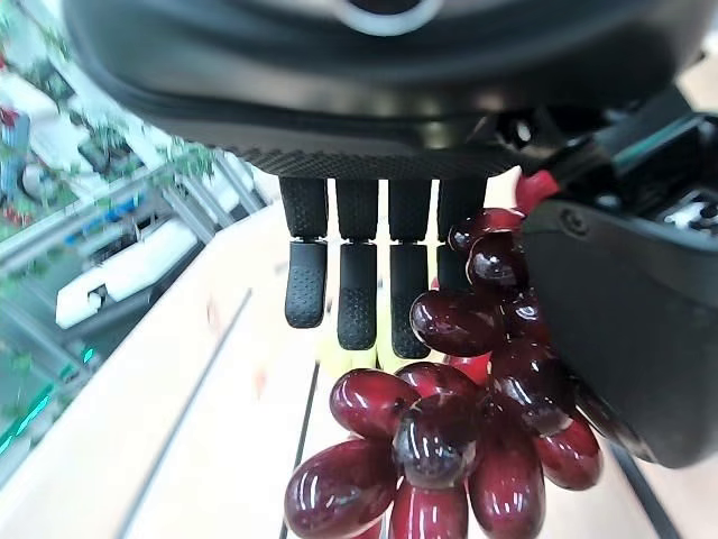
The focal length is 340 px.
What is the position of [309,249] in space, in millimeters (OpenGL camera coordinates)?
(-26, 12, -133)

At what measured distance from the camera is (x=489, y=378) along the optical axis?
90 mm

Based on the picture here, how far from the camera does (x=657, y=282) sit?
5.0 cm

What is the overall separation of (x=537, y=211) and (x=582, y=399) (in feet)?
0.152

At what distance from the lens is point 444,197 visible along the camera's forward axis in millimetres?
129

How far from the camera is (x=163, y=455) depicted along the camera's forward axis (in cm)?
23.4

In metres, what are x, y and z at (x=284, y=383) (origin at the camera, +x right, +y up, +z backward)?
(-0.084, -0.094, -0.315)

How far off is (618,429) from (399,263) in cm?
8.9

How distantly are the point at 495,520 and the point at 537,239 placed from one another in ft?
0.201

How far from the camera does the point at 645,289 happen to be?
5.2 centimetres

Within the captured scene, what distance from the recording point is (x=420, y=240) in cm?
14.1

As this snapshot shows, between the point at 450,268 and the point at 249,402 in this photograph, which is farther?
the point at 249,402

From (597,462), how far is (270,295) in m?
0.369

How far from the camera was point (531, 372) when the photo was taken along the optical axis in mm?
81

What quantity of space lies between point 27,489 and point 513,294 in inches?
9.86

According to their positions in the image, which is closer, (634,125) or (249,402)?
(634,125)

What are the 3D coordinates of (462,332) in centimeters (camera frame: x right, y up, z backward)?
(2.4, -1.4, -9.3)

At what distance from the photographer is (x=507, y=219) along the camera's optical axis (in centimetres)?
11.8

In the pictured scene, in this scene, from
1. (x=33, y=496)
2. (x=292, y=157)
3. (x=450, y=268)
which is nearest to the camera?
(x=292, y=157)

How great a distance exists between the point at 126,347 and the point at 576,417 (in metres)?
0.278

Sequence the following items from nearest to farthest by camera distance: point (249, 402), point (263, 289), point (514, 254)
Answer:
point (514, 254) < point (249, 402) < point (263, 289)

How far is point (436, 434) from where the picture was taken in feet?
0.235

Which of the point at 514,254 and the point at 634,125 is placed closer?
the point at 634,125
